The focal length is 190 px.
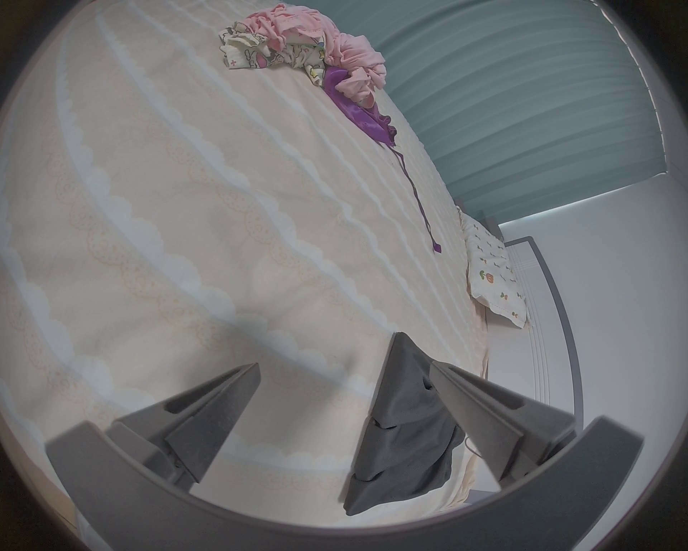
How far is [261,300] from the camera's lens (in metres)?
0.12

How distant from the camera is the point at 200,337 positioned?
87mm

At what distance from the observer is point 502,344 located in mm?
681

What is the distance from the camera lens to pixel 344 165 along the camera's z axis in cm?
22.5

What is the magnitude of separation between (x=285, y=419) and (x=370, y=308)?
0.13m

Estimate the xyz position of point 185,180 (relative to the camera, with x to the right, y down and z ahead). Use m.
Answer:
(-0.106, -0.064, 0.092)

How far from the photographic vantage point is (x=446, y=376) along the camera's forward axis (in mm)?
74

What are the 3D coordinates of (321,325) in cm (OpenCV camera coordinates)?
(-1.8, 4.1, 15.0)

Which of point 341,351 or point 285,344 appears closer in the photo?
point 285,344

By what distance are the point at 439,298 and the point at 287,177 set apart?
1.205 ft

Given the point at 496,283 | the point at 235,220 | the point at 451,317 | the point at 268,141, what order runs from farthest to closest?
the point at 496,283, the point at 451,317, the point at 268,141, the point at 235,220

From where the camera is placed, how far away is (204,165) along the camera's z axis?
103mm

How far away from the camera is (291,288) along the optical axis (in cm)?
13.9

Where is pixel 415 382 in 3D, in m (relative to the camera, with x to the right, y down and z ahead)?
(0.081, 0.119, 0.182)

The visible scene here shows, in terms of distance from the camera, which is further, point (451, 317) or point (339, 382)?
point (451, 317)

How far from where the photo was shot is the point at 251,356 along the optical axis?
0.348 feet

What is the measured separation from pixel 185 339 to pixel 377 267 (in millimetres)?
200

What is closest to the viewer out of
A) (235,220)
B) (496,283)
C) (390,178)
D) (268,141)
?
(235,220)

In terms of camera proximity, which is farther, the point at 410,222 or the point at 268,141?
the point at 410,222

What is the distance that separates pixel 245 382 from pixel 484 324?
1.06 meters

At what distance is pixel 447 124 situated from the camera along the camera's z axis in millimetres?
941

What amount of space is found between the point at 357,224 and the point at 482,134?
4.767 ft

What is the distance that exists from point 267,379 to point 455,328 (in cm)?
48.2
